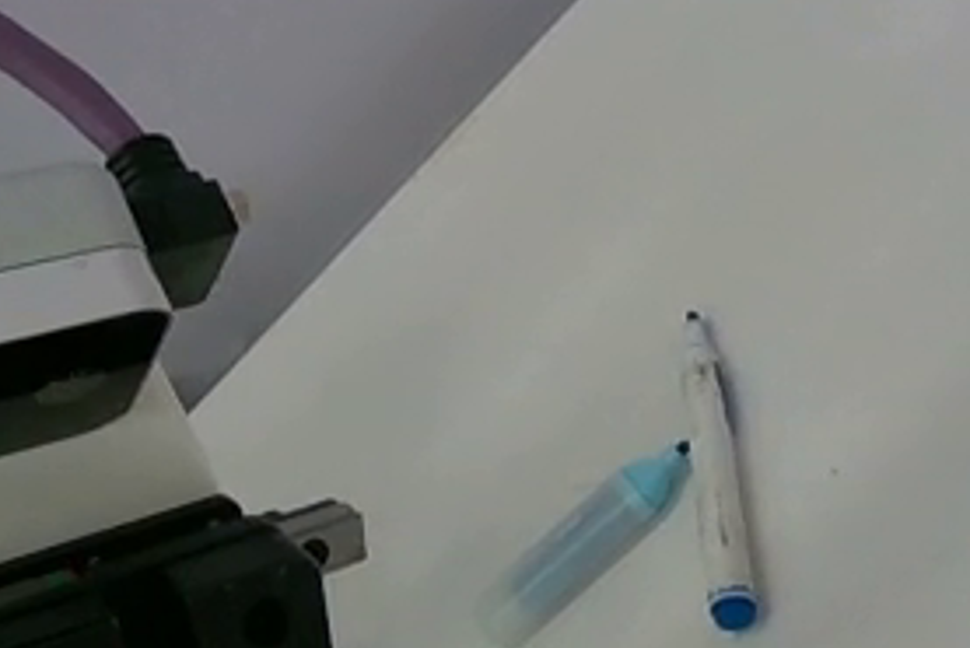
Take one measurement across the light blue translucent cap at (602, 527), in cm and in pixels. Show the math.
Actual span ≈ 10.1 cm
Edges: (487, 631), (688, 451)
Span in pixels = √((688 − 487)² + (631 − 451)²) = 270 px
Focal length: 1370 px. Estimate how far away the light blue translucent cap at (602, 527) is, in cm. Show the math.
Distance from the camera = focal length × actual span ÷ span in pixels = 1370 × 10.1 ÷ 270 = 51.2 cm
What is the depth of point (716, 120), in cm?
58.6
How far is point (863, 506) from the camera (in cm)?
44.6
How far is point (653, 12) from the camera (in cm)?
65.4
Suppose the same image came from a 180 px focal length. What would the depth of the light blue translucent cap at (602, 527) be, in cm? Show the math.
Distance from the camera = focal length × actual span ÷ span in pixels = 180 × 10.1 ÷ 270 = 6.7 cm
